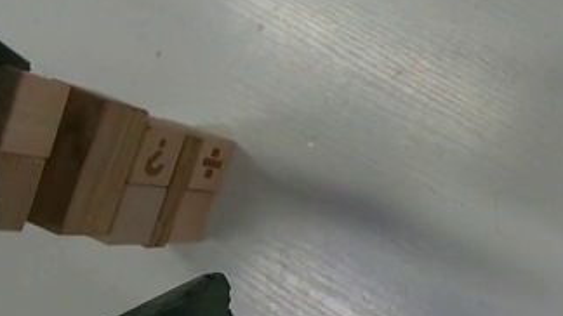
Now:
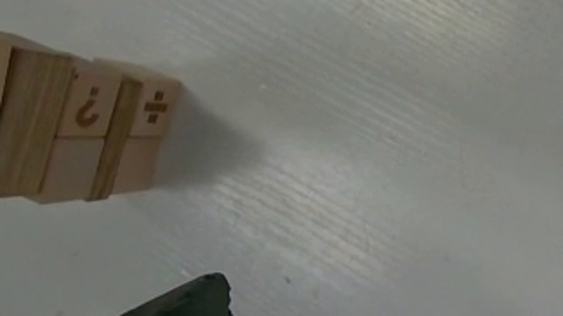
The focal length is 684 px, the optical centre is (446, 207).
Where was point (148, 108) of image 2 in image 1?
[206, 163]
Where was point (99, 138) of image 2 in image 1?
[163, 187]
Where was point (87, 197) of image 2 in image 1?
[147, 243]
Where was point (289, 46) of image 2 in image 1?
[335, 107]
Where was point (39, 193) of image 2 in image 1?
[107, 234]
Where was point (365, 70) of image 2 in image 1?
[406, 128]
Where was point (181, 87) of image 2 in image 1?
[235, 146]
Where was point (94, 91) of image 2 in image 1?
[162, 143]
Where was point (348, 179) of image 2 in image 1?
[388, 229]
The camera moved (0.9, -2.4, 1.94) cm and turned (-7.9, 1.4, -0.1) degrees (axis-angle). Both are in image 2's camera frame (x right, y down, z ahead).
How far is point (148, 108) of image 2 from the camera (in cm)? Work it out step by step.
Same point in image 1: (206, 163)
Lens distortion: small
Corrected for the turn = (206, 163) rotated by (7.9, -1.4, 0.1) degrees = (182, 66)
Shift in y = 66 - 108 = -42 px
Pixels from centre = 66 - 207 = -141 px
Depth = (focal length * move down - pixels from centre * move ahead) / shift = (684 * (-2.4) - (-141) * 1.94) / (-42) = (-1641.6 - (-273.54)) / (-42) = -1368.06 / (-42) = 32.6 cm
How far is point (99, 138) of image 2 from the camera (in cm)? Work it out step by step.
Same point in image 1: (163, 187)
Lens distortion: small
Corrected for the turn = (163, 187) rotated by (7.9, -1.4, 0.1) degrees = (139, 90)
Shift in y = 90 - 138 = -48 px
Pixels from centre = 90 - 207 = -117 px
Depth = (focal length * move down - pixels from centre * move ahead) / shift = (684 * (-2.4) - (-117) * 1.94) / (-48) = (-1641.6 - (-226.98)) / (-48) = -1414.62 / (-48) = 29.5 cm
